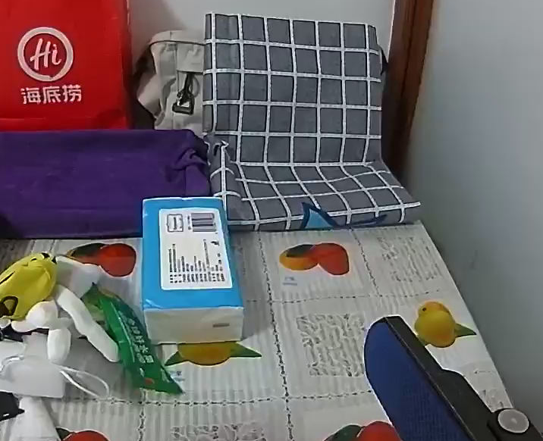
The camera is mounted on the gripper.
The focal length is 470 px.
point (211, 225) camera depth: 19.0 inches
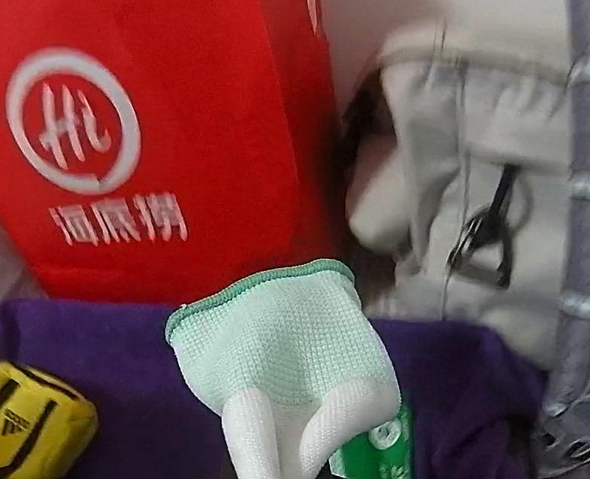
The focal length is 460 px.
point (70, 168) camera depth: 9.4 inches
